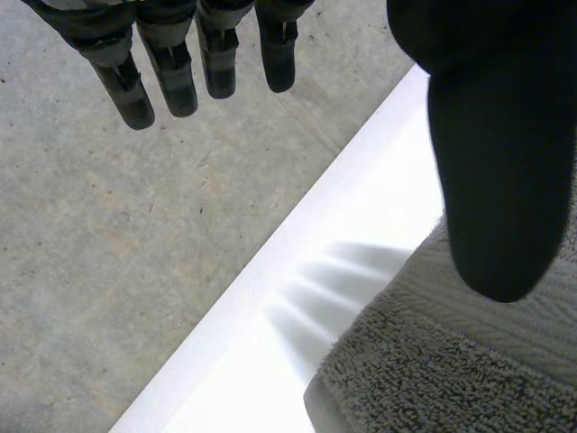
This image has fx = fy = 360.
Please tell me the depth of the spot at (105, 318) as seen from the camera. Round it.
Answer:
0.45 m
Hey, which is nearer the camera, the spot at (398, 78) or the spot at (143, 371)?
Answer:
The spot at (143, 371)
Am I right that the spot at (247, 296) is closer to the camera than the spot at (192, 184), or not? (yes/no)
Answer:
Yes
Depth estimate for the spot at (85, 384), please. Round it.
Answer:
0.45 m
